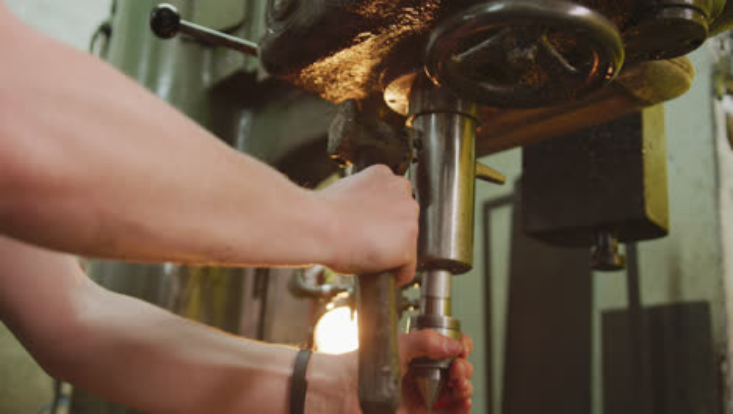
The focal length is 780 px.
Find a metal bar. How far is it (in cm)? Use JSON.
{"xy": [218, 38], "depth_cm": 84.8}
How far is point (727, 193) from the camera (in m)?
1.12
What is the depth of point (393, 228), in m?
0.66
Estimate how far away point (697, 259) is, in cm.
110.2
